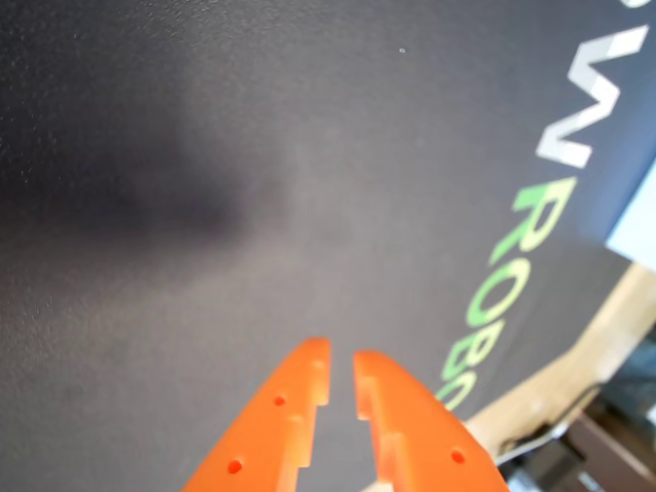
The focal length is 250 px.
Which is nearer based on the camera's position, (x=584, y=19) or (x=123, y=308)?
(x=123, y=308)

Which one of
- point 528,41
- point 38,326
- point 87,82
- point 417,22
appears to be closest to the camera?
point 87,82

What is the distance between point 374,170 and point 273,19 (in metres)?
0.086

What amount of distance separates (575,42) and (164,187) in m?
0.301

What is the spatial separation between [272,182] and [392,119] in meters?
0.078

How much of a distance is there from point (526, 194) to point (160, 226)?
29.7cm

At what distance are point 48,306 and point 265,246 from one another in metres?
0.094

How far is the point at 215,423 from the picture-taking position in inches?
7.00

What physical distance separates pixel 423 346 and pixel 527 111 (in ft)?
0.758

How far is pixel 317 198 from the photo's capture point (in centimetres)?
14.2

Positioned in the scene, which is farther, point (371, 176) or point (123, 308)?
point (371, 176)

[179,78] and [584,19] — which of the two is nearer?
[179,78]

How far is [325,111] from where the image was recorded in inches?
4.92

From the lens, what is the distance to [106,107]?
3.42 inches

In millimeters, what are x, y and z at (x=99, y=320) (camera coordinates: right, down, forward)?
(-106, 35, 114)

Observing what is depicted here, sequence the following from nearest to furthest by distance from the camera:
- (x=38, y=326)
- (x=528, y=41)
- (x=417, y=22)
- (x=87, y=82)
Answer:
(x=87, y=82), (x=38, y=326), (x=417, y=22), (x=528, y=41)

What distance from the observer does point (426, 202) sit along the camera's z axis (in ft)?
0.607

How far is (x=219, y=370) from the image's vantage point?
15.9 centimetres

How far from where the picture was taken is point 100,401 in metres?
0.130

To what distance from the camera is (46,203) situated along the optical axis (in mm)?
89

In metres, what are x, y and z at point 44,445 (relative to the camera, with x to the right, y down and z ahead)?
(-0.150, 0.105, 0.125)

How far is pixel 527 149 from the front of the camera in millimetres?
217

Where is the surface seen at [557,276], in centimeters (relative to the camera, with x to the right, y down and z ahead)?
(33.0, 4.4, 37.3)
